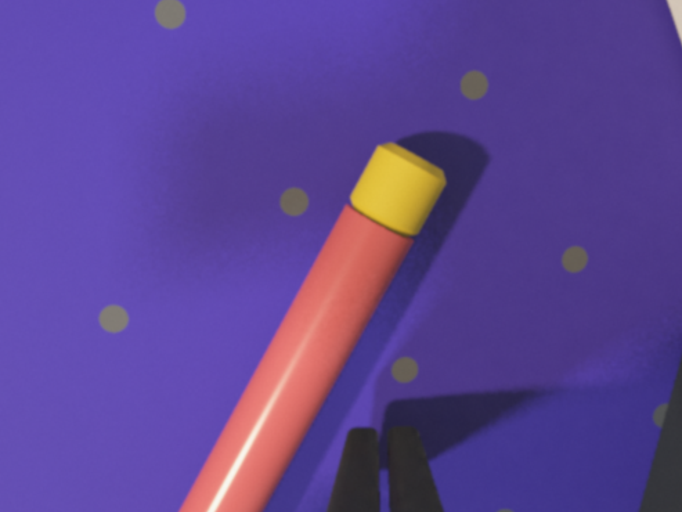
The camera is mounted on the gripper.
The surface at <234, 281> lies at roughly 3.9 inches from the camera.
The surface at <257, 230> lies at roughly 3.9 inches from the camera.
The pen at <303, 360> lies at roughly 3.7 inches from the camera.
